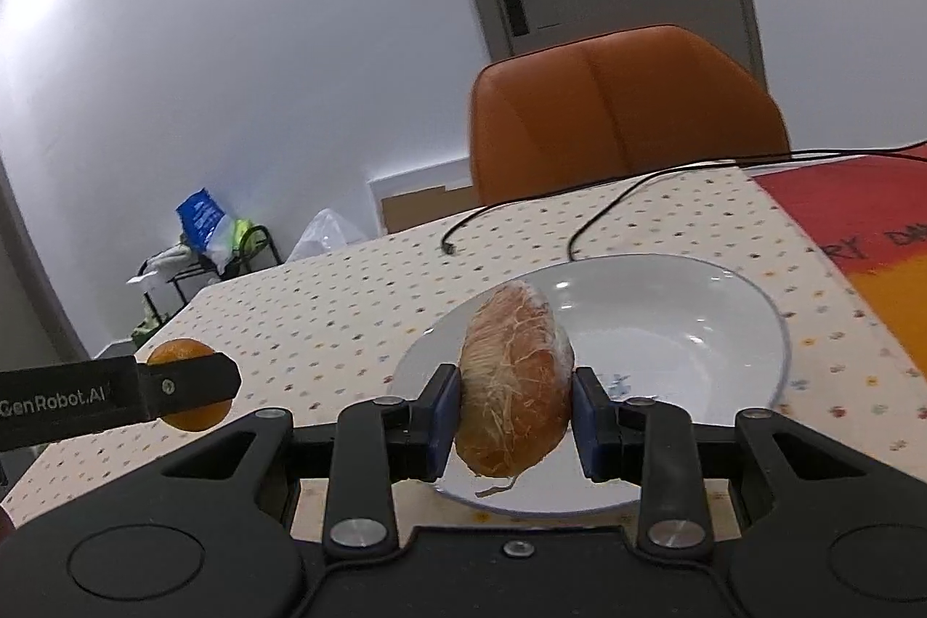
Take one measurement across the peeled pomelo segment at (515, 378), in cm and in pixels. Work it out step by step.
True size ≈ 2.6 cm
Endpoints: (461, 378), (570, 380)
Size in the image = √((570 - 461)² + (380 - 378)²) = 109 px
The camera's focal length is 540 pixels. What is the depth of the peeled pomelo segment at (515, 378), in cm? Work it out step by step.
Distance = focal length · true size / size in the image = 540 · 2.6 / 109 = 12.9 cm
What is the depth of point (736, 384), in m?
0.243
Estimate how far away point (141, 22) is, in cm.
160.0
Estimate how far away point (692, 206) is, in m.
0.487
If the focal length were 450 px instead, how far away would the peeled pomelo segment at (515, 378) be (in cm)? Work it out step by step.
Distance = focal length · true size / size in the image = 450 · 2.6 / 109 = 10.7 cm
